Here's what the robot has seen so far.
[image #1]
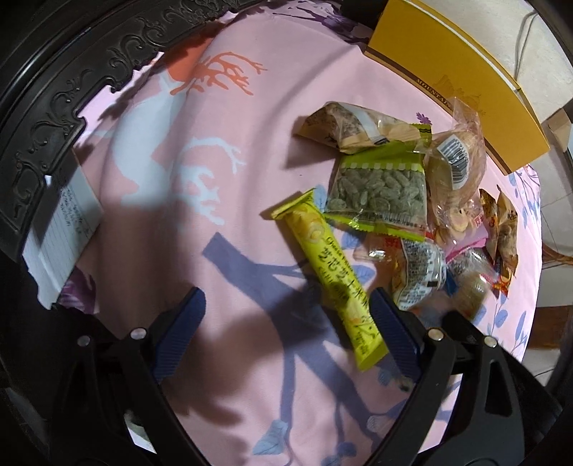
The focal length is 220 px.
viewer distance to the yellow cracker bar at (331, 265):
5 inches
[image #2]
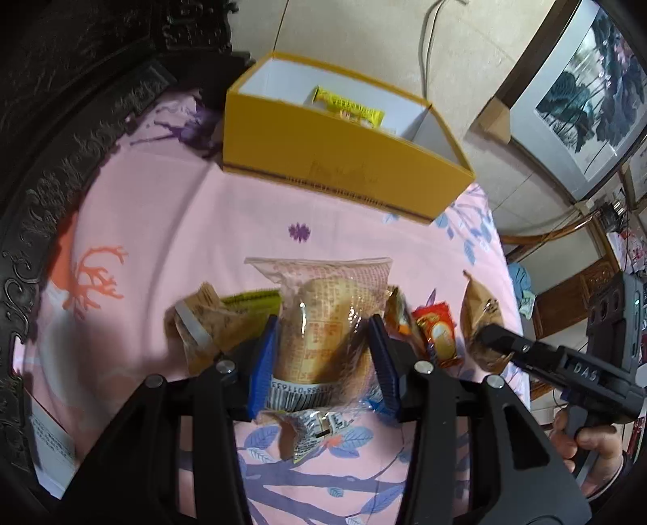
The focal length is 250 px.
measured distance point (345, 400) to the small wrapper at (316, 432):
3 inches
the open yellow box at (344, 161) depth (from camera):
11 inches
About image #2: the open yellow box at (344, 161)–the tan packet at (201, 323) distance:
9 inches
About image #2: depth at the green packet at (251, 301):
8 inches
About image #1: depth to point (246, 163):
7 inches
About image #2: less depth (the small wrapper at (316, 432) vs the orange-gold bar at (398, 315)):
The small wrapper
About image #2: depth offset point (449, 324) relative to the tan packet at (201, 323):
4 inches
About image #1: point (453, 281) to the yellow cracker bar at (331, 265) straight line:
5 inches
